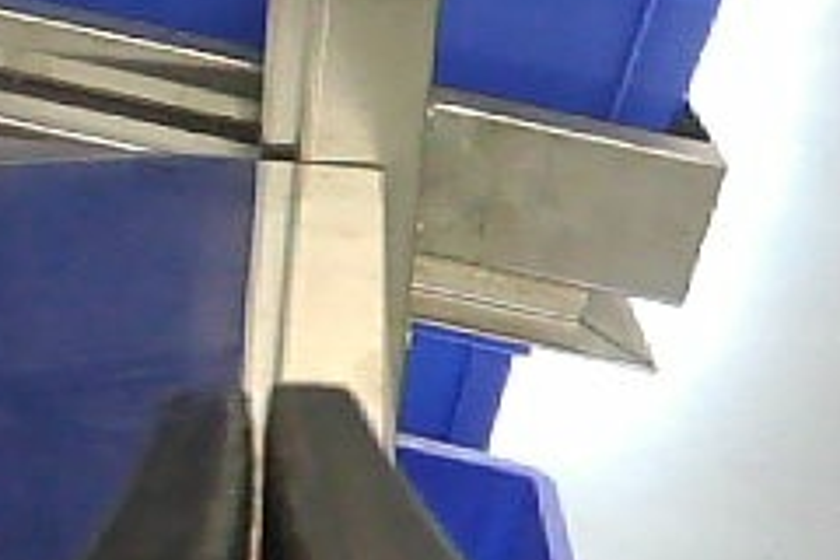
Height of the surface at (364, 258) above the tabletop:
0 centimetres
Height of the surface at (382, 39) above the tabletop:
5 centimetres
